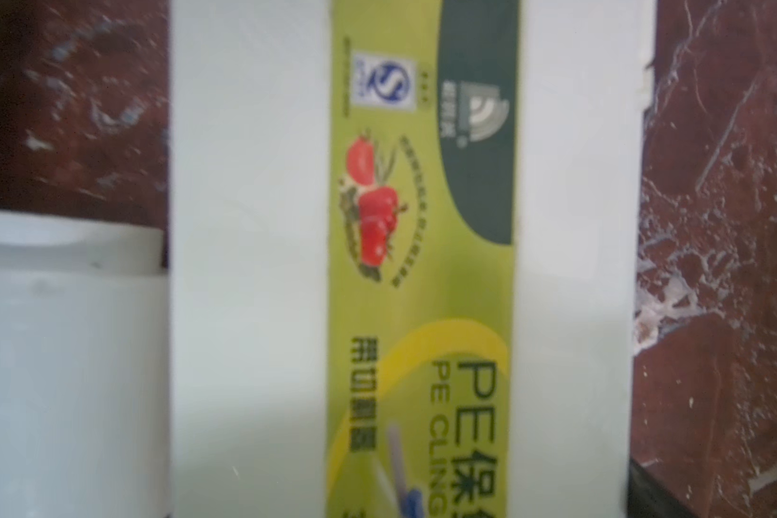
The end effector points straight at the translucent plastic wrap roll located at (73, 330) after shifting 9.0cm to the left and 3.9cm up.
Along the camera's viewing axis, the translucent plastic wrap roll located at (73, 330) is 8.1cm out.
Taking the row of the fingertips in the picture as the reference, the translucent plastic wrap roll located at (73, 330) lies above it.
